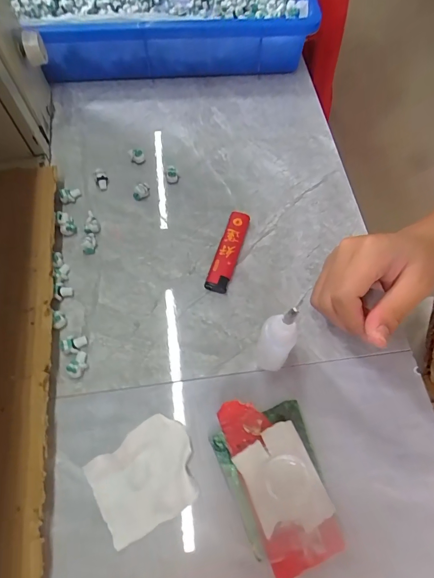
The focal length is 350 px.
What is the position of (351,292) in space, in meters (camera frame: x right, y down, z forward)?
(0.089, 0.002, 0.232)

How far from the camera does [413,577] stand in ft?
0.711

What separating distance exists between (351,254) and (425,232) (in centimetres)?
7.9

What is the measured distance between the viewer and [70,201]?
333 millimetres

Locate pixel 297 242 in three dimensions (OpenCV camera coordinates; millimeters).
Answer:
(74, -43, 320)

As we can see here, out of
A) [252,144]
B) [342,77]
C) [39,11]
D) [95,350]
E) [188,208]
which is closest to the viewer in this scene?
[95,350]

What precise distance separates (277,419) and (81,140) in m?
0.331

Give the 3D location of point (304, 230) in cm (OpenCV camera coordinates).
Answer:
(8.1, -5.4, 32.5)

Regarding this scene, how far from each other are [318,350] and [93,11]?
1.557ft

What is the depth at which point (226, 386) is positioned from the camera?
266 millimetres

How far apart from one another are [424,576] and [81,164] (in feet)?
1.399

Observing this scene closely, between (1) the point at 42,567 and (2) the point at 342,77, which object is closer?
(1) the point at 42,567

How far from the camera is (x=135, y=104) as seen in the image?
1.302 feet

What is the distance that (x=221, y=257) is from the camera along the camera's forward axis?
0.299 meters

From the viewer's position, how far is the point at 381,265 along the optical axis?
233 mm

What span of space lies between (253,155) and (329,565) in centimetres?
34.3

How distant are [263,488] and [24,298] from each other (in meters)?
0.226

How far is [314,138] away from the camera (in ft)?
1.232

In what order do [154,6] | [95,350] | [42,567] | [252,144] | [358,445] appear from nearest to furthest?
[42,567] < [358,445] < [95,350] < [252,144] < [154,6]

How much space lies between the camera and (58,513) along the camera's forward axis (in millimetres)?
230

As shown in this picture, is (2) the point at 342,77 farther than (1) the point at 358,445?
Yes

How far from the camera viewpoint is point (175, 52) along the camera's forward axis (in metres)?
0.377

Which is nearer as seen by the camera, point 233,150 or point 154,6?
point 233,150
